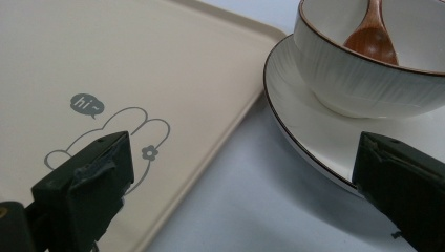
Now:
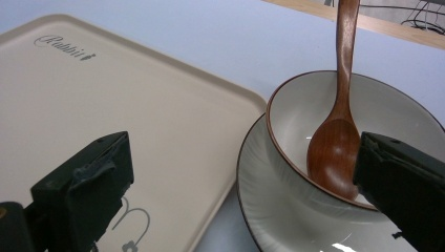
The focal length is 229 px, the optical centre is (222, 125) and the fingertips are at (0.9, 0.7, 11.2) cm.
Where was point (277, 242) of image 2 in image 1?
[309, 148]
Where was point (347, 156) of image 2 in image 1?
[381, 55]
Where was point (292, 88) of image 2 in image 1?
out of view
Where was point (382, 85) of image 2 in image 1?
out of view
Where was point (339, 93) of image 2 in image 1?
[371, 2]
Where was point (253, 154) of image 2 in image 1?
[277, 73]
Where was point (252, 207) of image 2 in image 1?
[282, 116]
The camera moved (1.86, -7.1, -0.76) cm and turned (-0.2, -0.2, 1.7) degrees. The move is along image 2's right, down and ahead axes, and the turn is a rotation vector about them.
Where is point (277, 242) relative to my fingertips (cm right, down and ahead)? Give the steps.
Same point in image 1: (309, 148)
Lens distortion: small
With the camera's turn undone = (309, 148) rotated by (0.2, 0.2, -1.7) degrees = (311, 145)
Shift in y = 145 - 242 = -97 px
Pixels from centre = 145 - 125 = 20 px
Depth = (focal length * move down - pixels from centre * move ahead) / shift = (229 * (-7.1) - 20 * (-0.76)) / (-97) = (-1625.9 - (-15.2)) / (-97) = -1610.7 / (-97) = 16.6 cm
Right of the camera = (x - centre x) * depth / focal length = (277 - 222) * 16.6 / 229 = 4.0 cm
Down from the camera = (y - centre y) * depth / focal length = (242 - 125) * 16.6 / 229 = 8.5 cm
From the fingertips = (right, down, depth) - fingertips = (4.0, 8.5, 16.6) - (0.9, 0.7, 11.2) = (3.1, 7.8, 5.4) cm
Between the fingers? no
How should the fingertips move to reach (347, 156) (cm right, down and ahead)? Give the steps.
Same point in image 1: (381, 55)
Lens distortion: small
With the camera's turn undone = (381, 55) rotated by (0.2, 0.2, -1.7) degrees = (380, 49)
Shift in y = 49 - 156 = -107 px
Pixels from centre = 49 - 125 = -76 px
Depth = (focal length * move down - pixels from centre * move ahead) / shift = (229 * (-7.1) - (-76) * (-0.76)) / (-107) = (-1625.9 - 57.76) / (-107) = -1683.66 / (-107) = 15.7 cm
Right of the camera: about 8.7 cm
Down from the camera: about 2.2 cm
From the fingertips = (right, down, depth) - fingertips = (8.7, 2.2, 15.7) - (0.9, 0.7, 11.2) = (7.8, 1.5, 4.5) cm
Between the fingers? no
